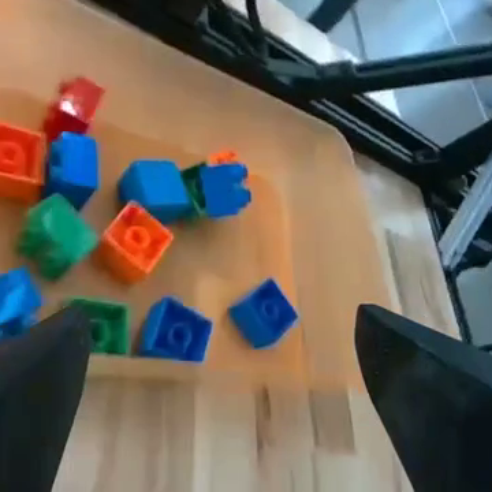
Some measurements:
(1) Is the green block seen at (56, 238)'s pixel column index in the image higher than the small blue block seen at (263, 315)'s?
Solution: no
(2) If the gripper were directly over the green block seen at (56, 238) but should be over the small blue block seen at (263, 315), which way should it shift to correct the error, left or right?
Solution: right
